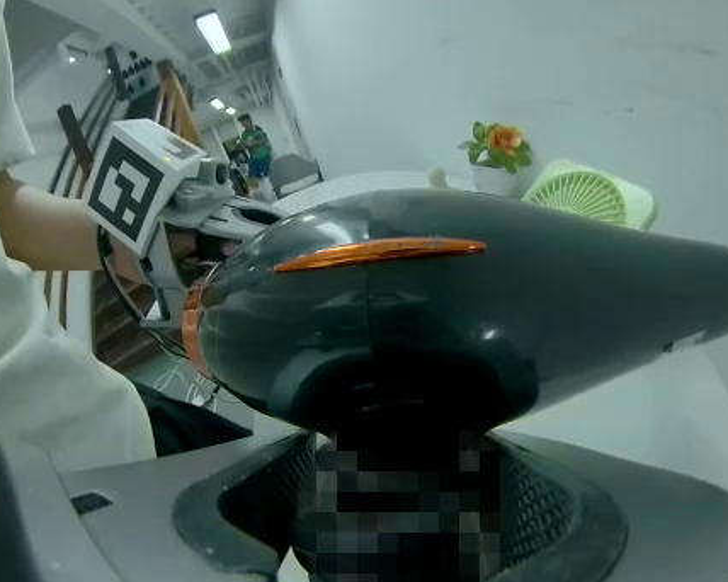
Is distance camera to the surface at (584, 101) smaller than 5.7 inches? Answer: no
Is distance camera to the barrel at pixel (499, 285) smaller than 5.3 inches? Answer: yes
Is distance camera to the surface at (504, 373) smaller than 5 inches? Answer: yes
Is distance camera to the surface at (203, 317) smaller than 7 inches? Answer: yes
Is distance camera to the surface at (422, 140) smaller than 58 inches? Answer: yes
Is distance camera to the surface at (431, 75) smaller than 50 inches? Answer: yes
